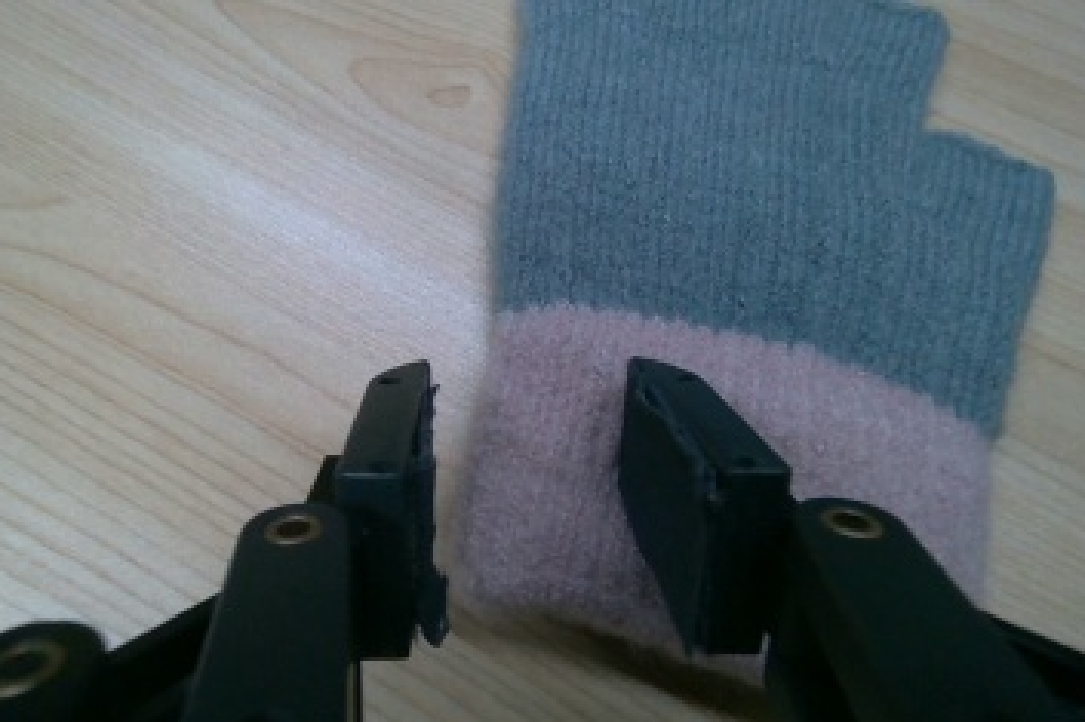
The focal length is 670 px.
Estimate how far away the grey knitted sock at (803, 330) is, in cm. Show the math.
Actual size ≈ 10.1 cm
Endpoints: (499, 292), (1012, 356)
Size in pixels = √((1012 - 499)² + (356 - 292)²) = 517 px
Distance from the camera = focal length · actual size / size in pixels = 670 · 10.1 / 517 = 13.1 cm
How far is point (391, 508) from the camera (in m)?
0.069
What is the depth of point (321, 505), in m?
0.069
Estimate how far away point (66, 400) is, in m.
0.124
